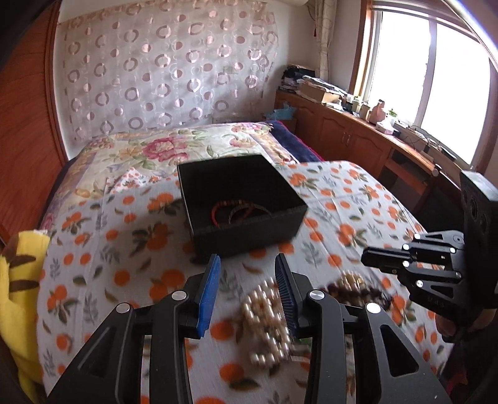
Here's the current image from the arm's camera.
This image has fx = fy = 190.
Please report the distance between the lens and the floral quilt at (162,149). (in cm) Approximately 96.0 cm.
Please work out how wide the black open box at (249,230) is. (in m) Approximately 0.144 m.
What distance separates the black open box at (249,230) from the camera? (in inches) Approximately 7.4 in.
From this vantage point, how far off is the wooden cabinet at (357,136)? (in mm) Approximately 1218 mm.
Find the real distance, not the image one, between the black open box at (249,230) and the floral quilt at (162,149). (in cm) Approximately 98.5 cm.
